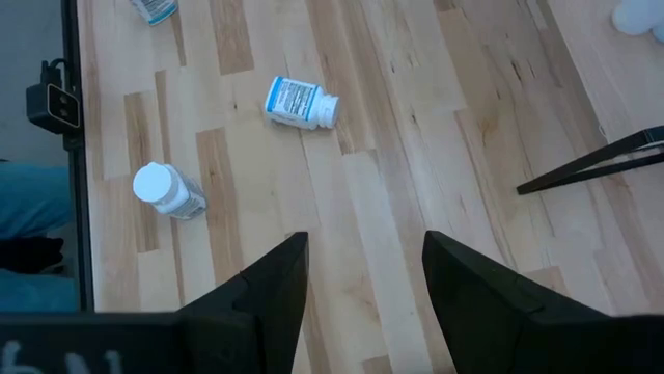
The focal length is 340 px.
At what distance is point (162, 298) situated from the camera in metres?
0.386

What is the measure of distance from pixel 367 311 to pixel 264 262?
326 mm

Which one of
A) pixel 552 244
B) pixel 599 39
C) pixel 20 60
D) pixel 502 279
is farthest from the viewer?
pixel 20 60

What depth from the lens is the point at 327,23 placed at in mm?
469

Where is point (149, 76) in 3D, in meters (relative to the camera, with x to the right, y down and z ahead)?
(-0.255, -0.153, 0.453)

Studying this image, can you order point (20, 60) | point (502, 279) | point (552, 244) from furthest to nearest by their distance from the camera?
1. point (20, 60)
2. point (552, 244)
3. point (502, 279)

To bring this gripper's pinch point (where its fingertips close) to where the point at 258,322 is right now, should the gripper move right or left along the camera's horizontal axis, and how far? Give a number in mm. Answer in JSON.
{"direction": "left", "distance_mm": 24}

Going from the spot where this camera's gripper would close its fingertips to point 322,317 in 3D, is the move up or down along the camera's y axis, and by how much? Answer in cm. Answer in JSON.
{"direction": "down", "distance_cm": 12.6}

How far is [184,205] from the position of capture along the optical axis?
360mm

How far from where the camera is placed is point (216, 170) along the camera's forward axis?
0.421m

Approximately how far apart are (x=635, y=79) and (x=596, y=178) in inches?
6.51

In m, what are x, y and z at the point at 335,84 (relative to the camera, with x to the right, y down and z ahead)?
(-0.003, -0.138, 0.447)

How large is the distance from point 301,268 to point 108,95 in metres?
0.488

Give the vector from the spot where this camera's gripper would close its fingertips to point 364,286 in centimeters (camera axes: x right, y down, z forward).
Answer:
(2.0, 9.3, 27.7)

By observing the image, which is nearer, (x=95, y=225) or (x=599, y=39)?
(x=599, y=39)

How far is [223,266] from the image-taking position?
394mm

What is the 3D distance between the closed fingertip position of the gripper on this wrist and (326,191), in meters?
0.305

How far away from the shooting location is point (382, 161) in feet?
1.380

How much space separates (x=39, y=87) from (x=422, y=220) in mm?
476

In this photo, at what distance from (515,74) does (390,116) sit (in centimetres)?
18.0

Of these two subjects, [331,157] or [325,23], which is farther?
[325,23]

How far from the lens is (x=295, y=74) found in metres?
0.451

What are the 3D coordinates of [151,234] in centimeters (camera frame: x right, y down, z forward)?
(-22.5, 5.5, 40.3)

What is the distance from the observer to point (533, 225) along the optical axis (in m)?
0.398

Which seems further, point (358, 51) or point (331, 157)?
point (358, 51)

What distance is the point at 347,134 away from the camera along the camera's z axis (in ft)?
1.411

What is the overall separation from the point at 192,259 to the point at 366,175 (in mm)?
232
